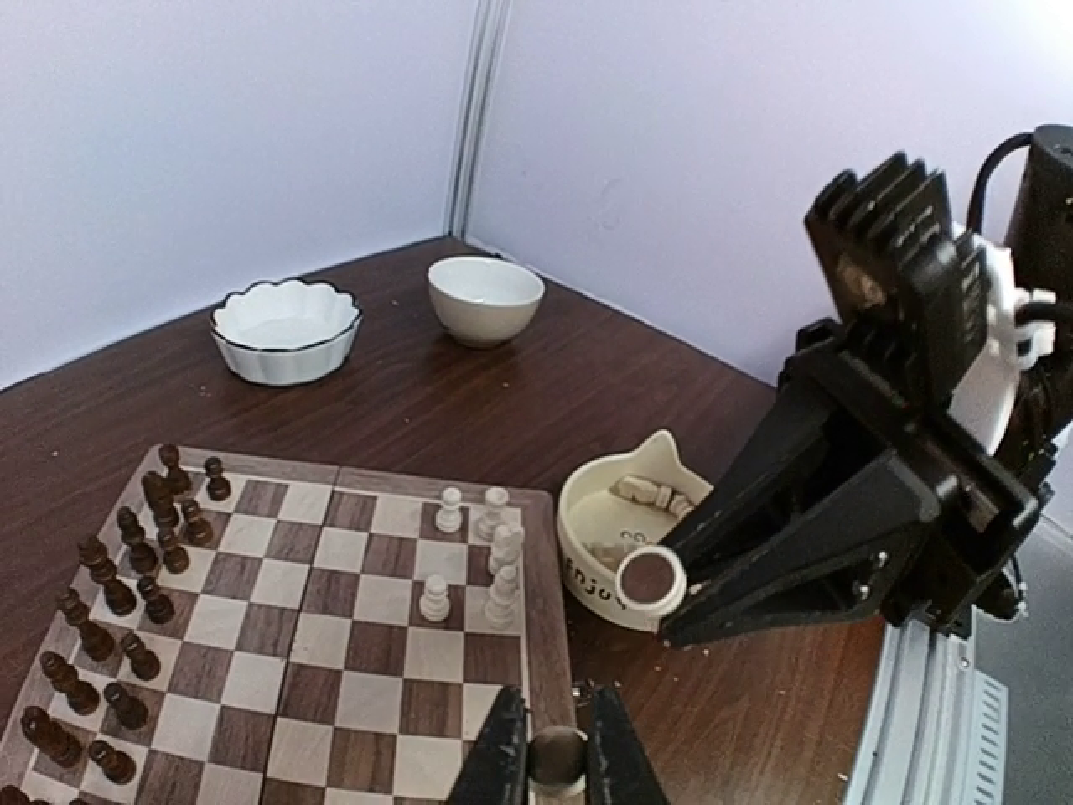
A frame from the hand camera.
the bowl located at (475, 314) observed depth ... 0.509 metres
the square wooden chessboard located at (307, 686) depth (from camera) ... 0.233 metres
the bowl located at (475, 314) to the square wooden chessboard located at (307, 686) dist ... 0.359 metres
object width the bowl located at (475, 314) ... 0.102 metres
